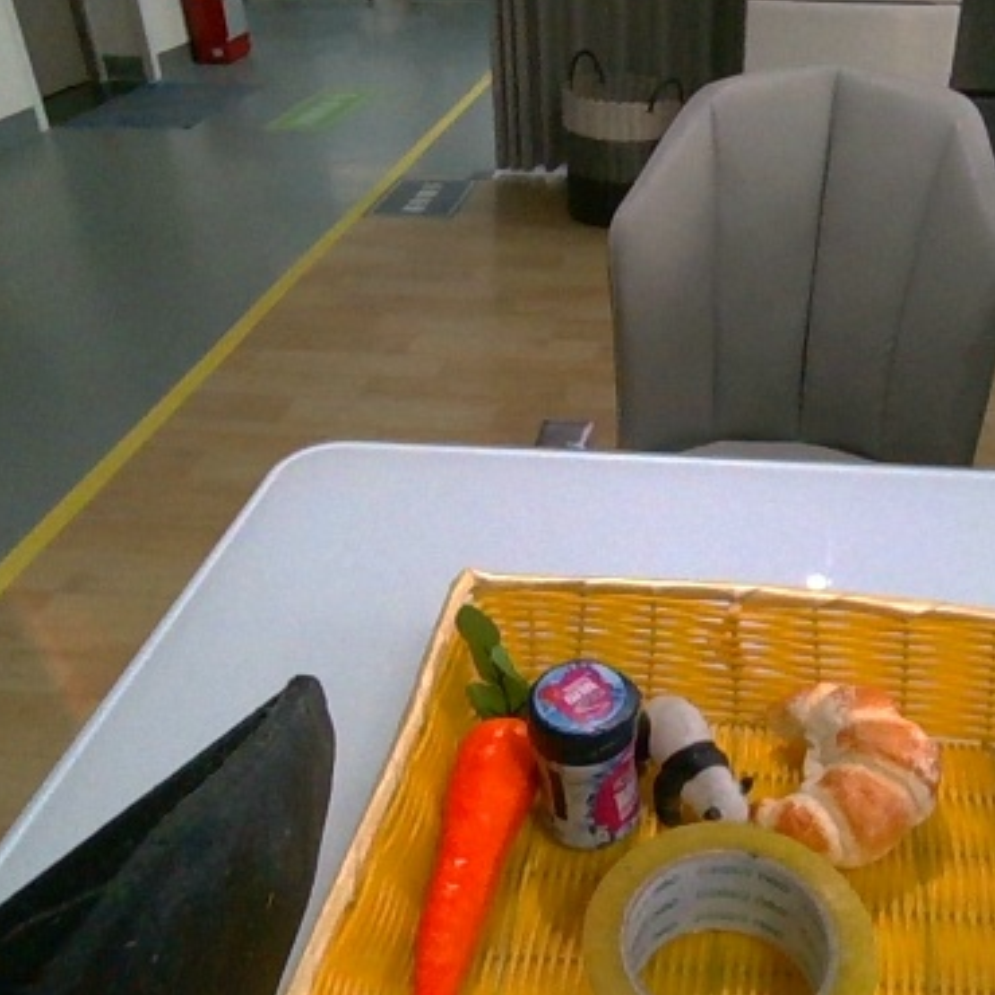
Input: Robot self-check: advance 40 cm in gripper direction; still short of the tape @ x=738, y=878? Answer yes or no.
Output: no
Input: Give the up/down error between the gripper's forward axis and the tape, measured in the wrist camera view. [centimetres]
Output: down 28.5 cm
